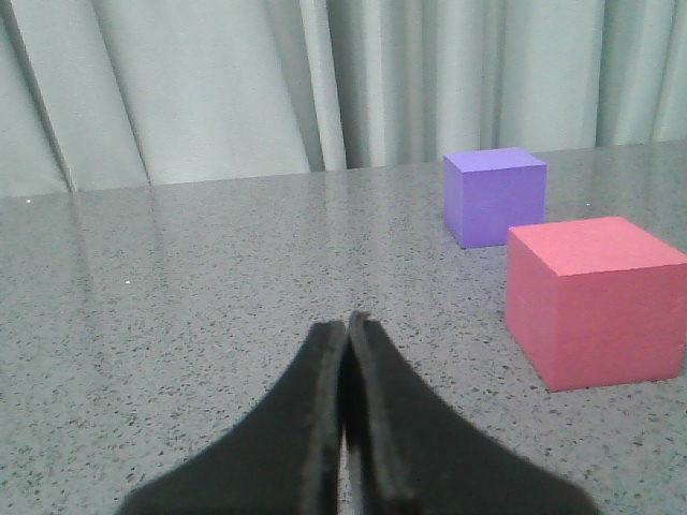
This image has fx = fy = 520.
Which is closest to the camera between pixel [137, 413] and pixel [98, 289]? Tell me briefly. Looking at pixel [137, 413] and pixel [98, 289], what sits nearer the lens is pixel [137, 413].
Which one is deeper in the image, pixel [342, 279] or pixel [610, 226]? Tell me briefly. Of pixel [610, 226] and pixel [342, 279], the one sitting further away is pixel [342, 279].
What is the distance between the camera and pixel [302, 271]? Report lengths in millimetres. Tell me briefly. The distance from the camera to pixel [302, 271] is 381 mm.
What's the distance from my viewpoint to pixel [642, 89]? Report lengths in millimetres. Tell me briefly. From the lens, pixel [642, 89] is about 630 mm away.
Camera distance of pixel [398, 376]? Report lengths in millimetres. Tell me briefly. From the lens, pixel [398, 376] is about 91 mm away.
